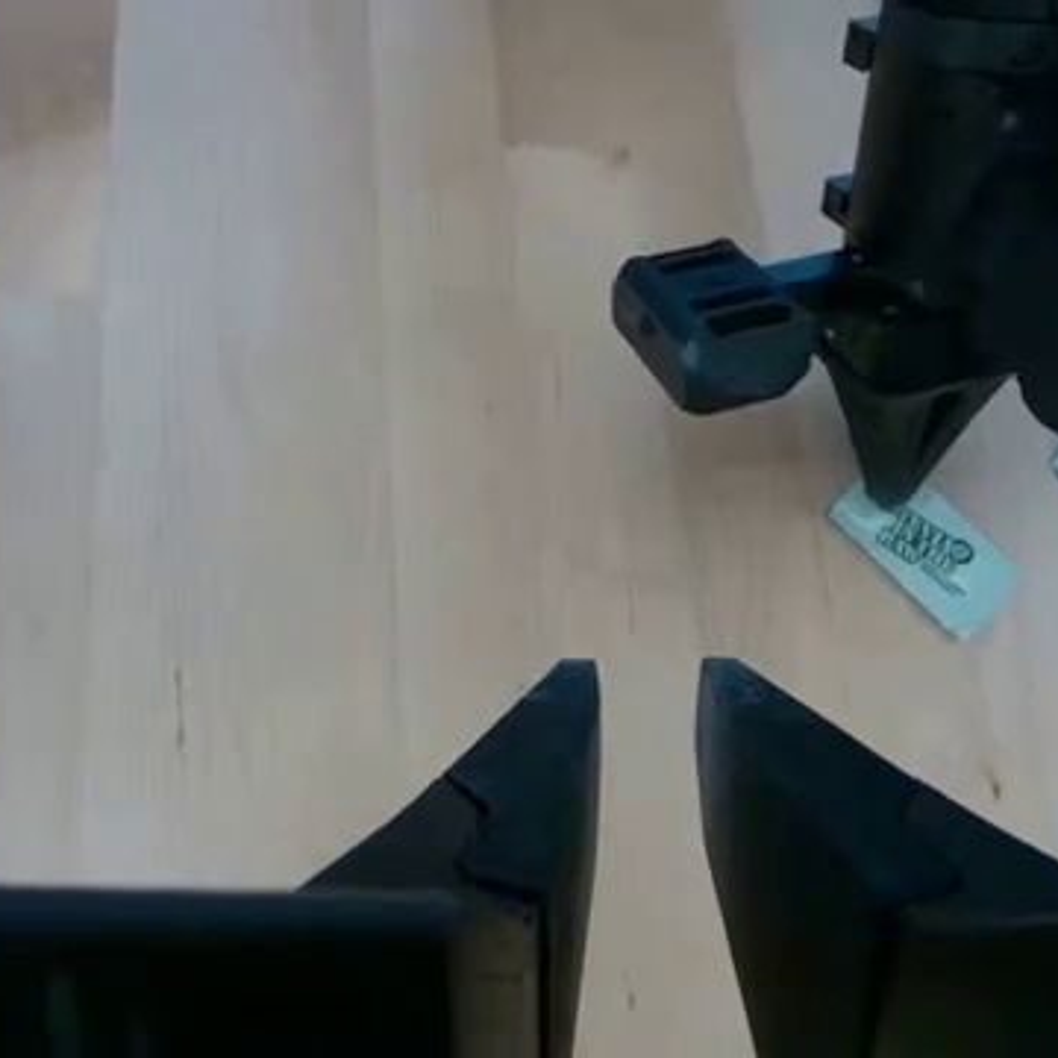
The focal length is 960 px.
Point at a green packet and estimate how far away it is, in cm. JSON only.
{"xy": [918, 539], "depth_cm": 32.2}
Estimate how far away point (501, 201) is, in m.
0.344
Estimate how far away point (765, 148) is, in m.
0.363
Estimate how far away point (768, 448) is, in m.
0.327
